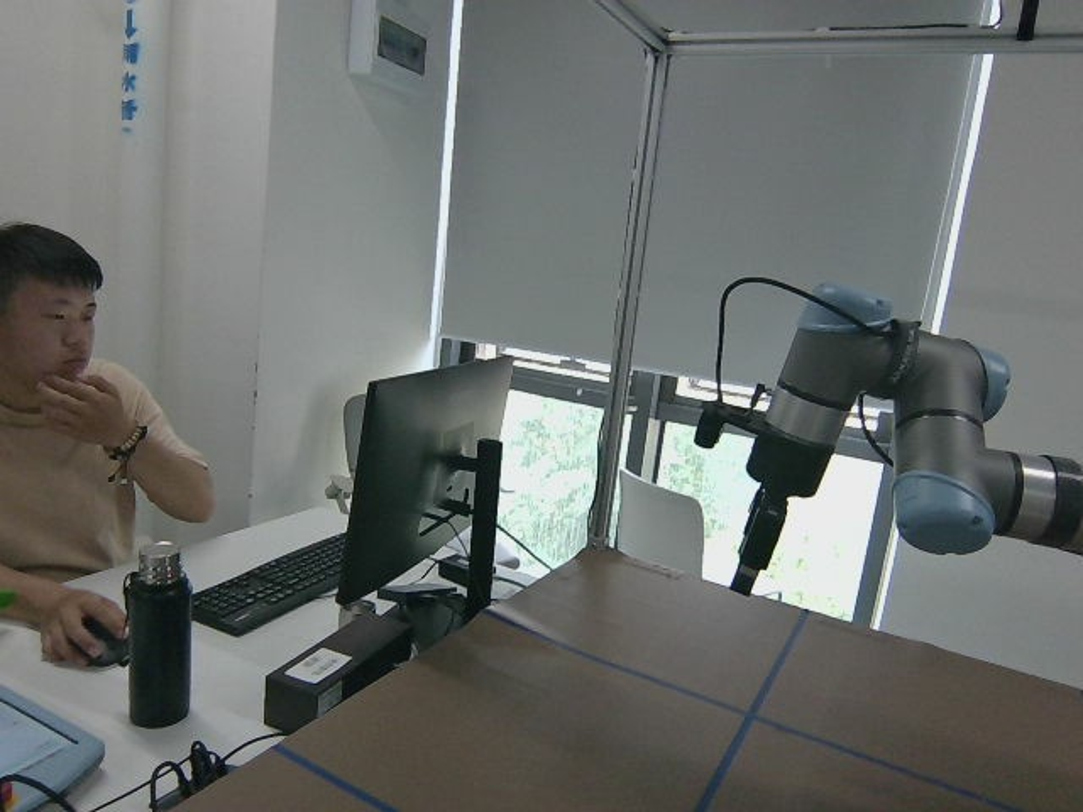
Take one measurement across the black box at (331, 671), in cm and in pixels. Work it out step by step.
Actual size ≈ 23.4 cm
Opposite edges: (264, 715), (405, 623)
Apparent size = √((405 − 264)² + (715 − 623)²) = 168 px
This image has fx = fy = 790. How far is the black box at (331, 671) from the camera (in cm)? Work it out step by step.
Depth = focal length × actual size ÷ apparent size = 790 × 23.4 ÷ 168 = 110.0 cm
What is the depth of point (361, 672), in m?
1.06
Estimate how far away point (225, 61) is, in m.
2.17
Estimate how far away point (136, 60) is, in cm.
214.1
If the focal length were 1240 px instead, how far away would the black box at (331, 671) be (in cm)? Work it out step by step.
Depth = focal length × actual size ÷ apparent size = 1240 × 23.4 ÷ 168 = 172.7 cm
